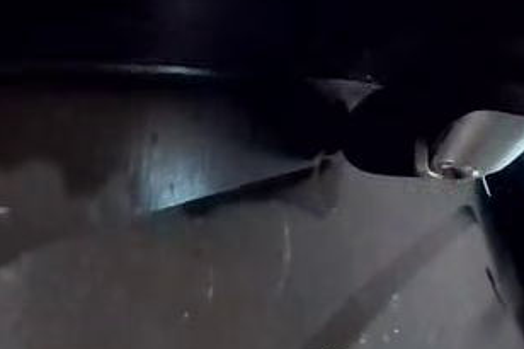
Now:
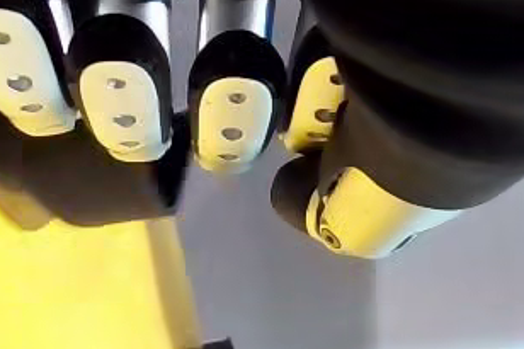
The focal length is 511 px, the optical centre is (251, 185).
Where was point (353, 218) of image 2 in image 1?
moved
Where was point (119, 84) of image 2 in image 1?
moved
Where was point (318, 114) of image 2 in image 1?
moved
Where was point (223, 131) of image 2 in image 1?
moved
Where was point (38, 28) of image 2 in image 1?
moved
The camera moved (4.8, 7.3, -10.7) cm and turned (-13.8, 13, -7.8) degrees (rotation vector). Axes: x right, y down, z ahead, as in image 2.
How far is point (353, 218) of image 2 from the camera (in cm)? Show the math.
Match in image 1: it moved, so can't triangulate
Depth ≈ 10.2 cm
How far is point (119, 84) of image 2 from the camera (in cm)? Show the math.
Match in image 1: it moved, so can't triangulate
Depth ≈ 9.9 cm
